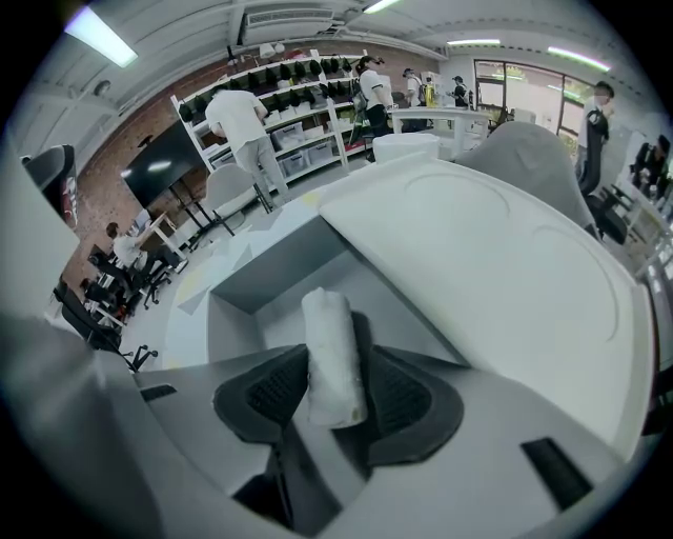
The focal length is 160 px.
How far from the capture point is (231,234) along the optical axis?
1427 mm

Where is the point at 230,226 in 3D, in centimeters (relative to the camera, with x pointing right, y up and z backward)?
(-159.6, 61.2, -203.8)

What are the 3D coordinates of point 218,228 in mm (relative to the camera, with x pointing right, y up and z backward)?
(-1982, 646, -2197)

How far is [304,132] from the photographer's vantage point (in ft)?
6.459

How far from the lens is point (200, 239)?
218.8 centimetres

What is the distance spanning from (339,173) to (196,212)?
248.2 cm

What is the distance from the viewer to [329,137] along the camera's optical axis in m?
2.236

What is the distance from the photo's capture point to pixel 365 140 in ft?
7.970

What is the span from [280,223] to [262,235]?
0.039m

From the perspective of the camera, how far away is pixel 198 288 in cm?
22.6

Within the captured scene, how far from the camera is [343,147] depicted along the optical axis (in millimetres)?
2369

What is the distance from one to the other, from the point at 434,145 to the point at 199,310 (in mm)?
417

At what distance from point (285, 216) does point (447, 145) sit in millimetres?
1202

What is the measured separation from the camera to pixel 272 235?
0.857ft

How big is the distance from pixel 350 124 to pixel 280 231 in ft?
10.236

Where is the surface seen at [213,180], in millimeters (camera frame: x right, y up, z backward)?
(-951, 667, -930)

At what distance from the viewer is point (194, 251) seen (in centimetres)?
201.7

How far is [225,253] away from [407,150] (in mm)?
346
